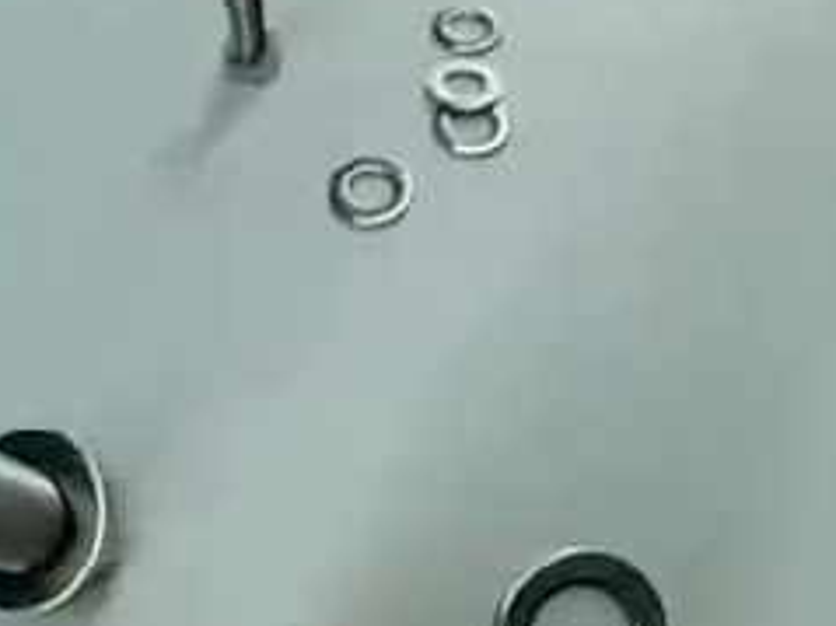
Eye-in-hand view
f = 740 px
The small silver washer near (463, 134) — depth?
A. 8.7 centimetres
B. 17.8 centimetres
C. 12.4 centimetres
B
